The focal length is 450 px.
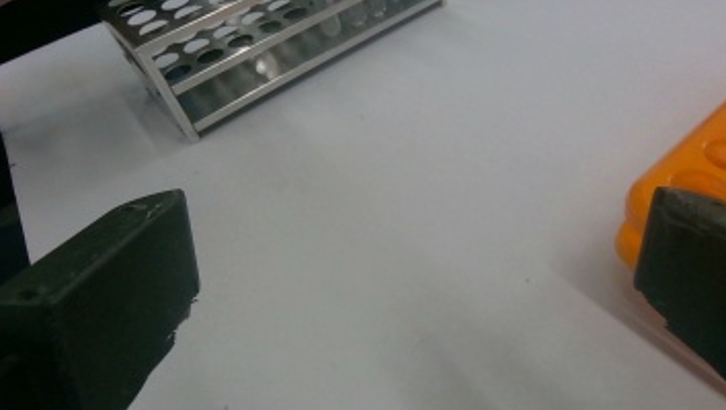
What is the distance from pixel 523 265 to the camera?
0.653 ft

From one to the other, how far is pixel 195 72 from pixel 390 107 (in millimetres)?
129

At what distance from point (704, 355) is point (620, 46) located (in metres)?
0.289

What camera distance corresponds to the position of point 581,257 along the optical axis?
7.72 inches

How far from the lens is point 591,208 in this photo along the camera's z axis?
0.699ft

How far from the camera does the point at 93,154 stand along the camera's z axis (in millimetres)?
329

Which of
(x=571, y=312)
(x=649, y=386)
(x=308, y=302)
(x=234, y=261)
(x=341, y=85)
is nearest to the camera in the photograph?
(x=649, y=386)

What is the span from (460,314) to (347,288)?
0.054 meters

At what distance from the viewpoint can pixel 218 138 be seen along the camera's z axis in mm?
312

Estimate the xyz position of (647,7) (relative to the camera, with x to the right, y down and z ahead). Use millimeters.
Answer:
(213, -149, 324)

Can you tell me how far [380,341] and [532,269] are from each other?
75mm

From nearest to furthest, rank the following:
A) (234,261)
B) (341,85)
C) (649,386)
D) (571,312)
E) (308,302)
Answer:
(649,386) → (571,312) → (308,302) → (234,261) → (341,85)

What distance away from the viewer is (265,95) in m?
0.338

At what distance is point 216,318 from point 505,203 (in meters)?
0.153

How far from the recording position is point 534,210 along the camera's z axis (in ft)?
0.717

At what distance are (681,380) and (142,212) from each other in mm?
183

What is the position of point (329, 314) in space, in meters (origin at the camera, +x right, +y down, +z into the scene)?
(-0.015, 0.050, 0.202)

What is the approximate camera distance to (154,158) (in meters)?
0.310

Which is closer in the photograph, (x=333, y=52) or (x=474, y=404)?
(x=474, y=404)

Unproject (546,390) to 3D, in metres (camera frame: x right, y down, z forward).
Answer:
(0.068, 0.069, 0.162)

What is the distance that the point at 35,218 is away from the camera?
292 millimetres

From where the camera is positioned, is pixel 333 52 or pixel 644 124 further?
pixel 333 52

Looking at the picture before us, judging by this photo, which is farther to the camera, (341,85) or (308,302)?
(341,85)
